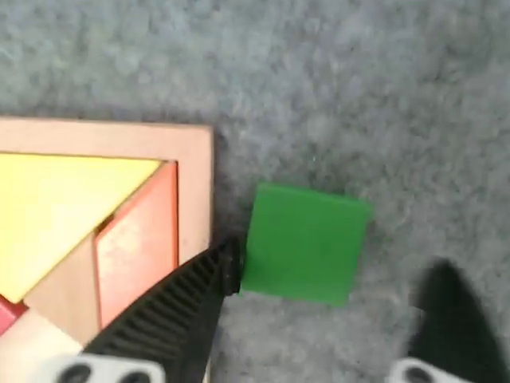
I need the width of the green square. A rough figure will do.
0.04 metres
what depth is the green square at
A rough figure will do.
0.12 metres
